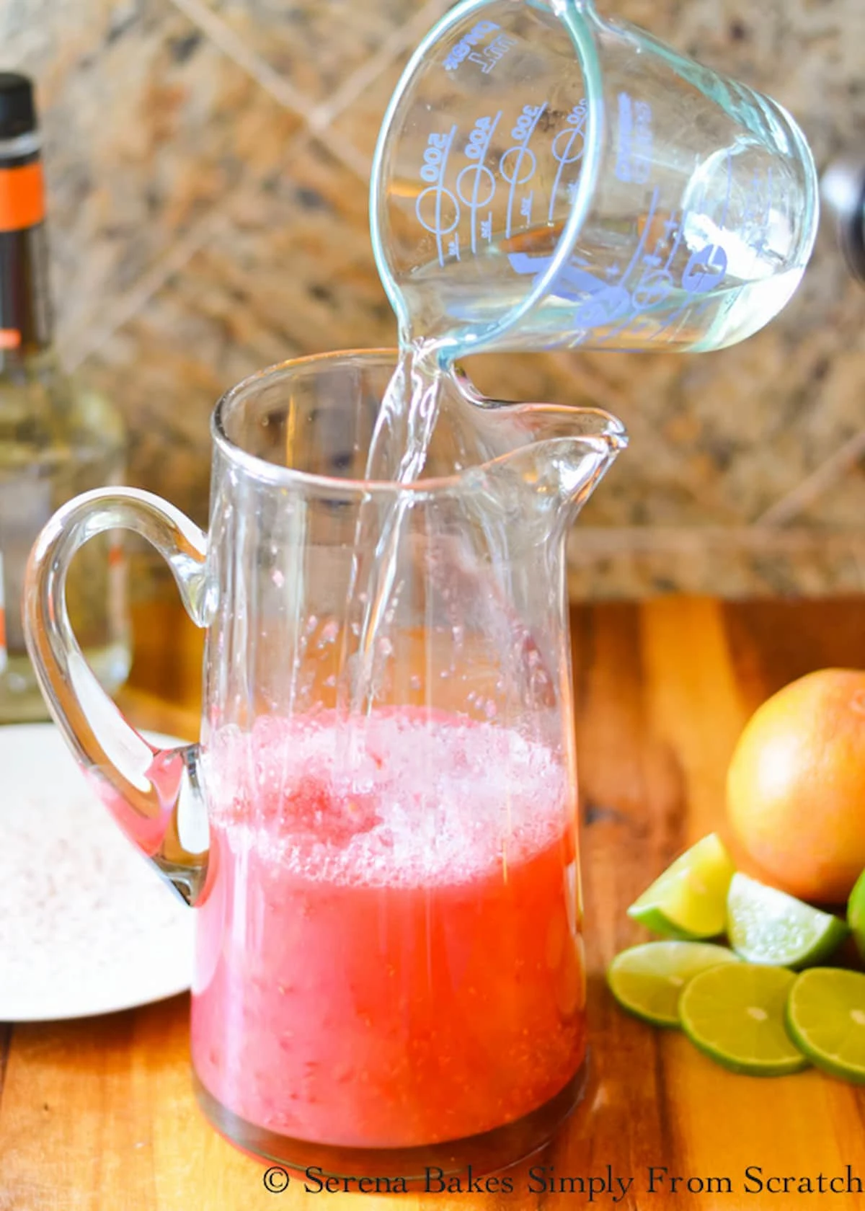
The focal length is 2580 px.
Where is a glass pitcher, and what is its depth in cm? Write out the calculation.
Pixel: (371, 806)
Endpoints: (329, 357), (395, 1175)
Span in the image = √((395 − 329)² + (1175 − 357)²) = 821 px
Physical span ≈ 23.5 cm
Depth = focal length × physical span / span in the image = 2580 × 23.5 / 821 = 73.8 cm
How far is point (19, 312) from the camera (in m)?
0.99
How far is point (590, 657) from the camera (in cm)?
106.6
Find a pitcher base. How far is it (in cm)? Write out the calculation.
Pixel: (400, 1160)
Endpoints: (218, 1131), (549, 1139)
Span in the image = √((549 − 218)² + (1139 − 1131)²) = 331 px
Physical span ≈ 9.6 cm
Depth = focal length × physical span / span in the image = 2580 × 9.6 / 331 = 74.8 cm
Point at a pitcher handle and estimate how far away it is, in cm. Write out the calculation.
Pixel: (85, 703)
Endpoints: (85, 491), (187, 902)
Span in the image = √((187 − 85)² + (902 − 491)²) = 423 px
Physical span ≈ 12.5 cm
Depth = focal length × physical span / span in the image = 2580 × 12.5 / 423 = 76.2 cm
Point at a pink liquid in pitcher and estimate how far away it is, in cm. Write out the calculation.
Pixel: (389, 930)
Endpoints: (382, 1145), (396, 708)
Span in the image = √((396 − 382)² + (1145 − 708)²) = 437 px
Physical span ≈ 12.4 cm
Depth = focal length × physical span / span in the image = 2580 × 12.4 / 437 = 73.2 cm
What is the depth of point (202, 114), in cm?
105.9
